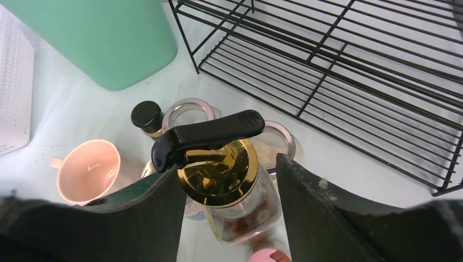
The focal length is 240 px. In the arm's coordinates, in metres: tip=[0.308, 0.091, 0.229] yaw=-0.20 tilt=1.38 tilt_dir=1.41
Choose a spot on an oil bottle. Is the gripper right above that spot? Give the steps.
Oil bottle: at (218, 174)
Spot straight below the gripper: (232, 158)
Offset right in the image ≈ -0.002 m
Offset up in the image ≈ -0.020 m
Image right, in the arm's axes = (cos(yaw), sin(yaw)) = (cos(-0.20), sin(-0.20)) = (0.980, -0.199)
Image up, in the arm's axes = (-sin(yaw), cos(yaw)) = (0.199, 0.980)
Move = offset right · image right + offset up · image up = -0.002 · (0.980, -0.199) + (-0.020) · (0.199, 0.980) = (-0.006, -0.019) m
New position = tip + move = (0.308, 0.091) + (-0.006, -0.019) = (0.302, 0.072) m
Length of the move = √((-0.006)² + (-0.019)²) = 0.01992 m
Lined up (within 0.02 m)? 0.01992 < 0.02, so yes
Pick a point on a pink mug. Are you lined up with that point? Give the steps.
Pink mug: at (88, 170)
Spot straight below the gripper: (232, 158)
Offset right in the image ≈ -0.240 m
Offset up in the image ≈ 0.055 m (measured parallel to the ground, though from here the point appears below the landing spot)
Image right, in the arm's axes = (cos(yaw), sin(yaw)) = (cos(-0.20), sin(-0.20)) = (0.980, -0.199)
Image up, in the arm's axes = (-sin(yaw), cos(yaw)) = (0.199, 0.980)
Move = offset right · image right + offset up · image up = -0.240 · (0.980, -0.199) + 0.055 · (0.199, 0.980) = (-0.224, 0.102) m
New position = tip + move = (0.308, 0.091) + (-0.224, 0.102) = (0.084, 0.193) m
Length of the move = √((-0.224)² + 0.102²) = 0.246 m
Lined up (within 0.02 m)? 0.246 ≥ 0.02, so no
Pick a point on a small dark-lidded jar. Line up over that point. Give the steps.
Small dark-lidded jar: at (147, 115)
Spot straight below the gripper: (232, 158)
Offset right in the image ≈ -0.132 m
Offset up in the image ≈ 0.108 m
Image right, in the arm's axes = (cos(yaw), sin(yaw)) = (cos(-0.20), sin(-0.20)) = (0.980, -0.199)
Image up, in the arm's axes = (-sin(yaw), cos(yaw)) = (0.199, 0.980)
Move = offset right · image right + offset up · image up = -0.132 · (0.980, -0.199) + 0.108 · (0.199, 0.980) = (-0.108, 0.132) m
New position = tip + move = (0.308, 0.091) + (-0.108, 0.132) = (0.200, 0.223) m
Length of the move = √((-0.108)² + 0.132²) = 0.171 m
Already lined up (within 0.02 m)? 0.171 ≥ 0.02, so no
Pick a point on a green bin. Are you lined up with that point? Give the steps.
Green bin: at (99, 38)
Spot straight below the gripper: (232, 158)
Offset right in the image ≈ -0.219 m
Offset up in the image ≈ 0.235 m
Image right, in the arm's axes = (cos(yaw), sin(yaw)) = (cos(-0.20), sin(-0.20)) = (0.980, -0.199)
Image up, in the arm's axes = (-sin(yaw), cos(yaw)) = (0.199, 0.980)
Move = offset right · image right + offset up · image up = -0.219 · (0.980, -0.199) + 0.235 · (0.199, 0.980) = (-0.168, 0.274) m
New position = tip + move = (0.308, 0.091) + (-0.168, 0.274) = (0.140, 0.365) m
Length of the move = √((-0.168)² + 0.274²) = 0.321 m
Lined up (within 0.02 m)? 0.321 ≥ 0.02, so no
